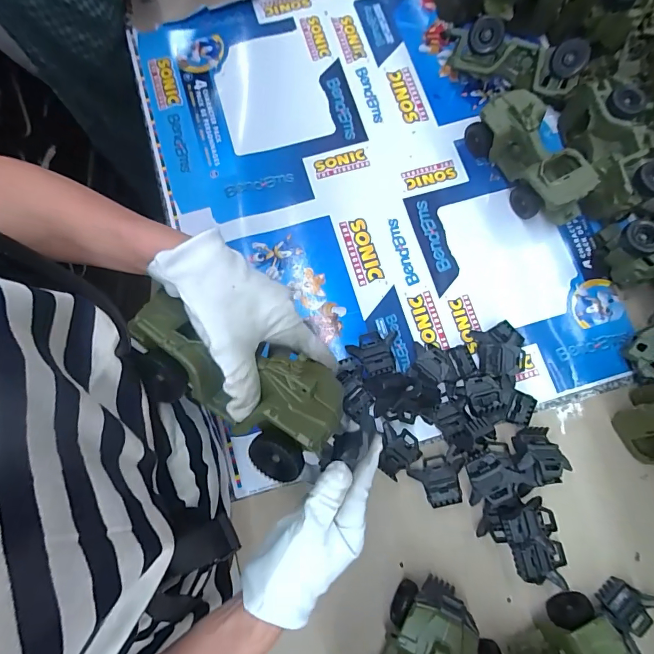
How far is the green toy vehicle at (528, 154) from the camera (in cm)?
54.9
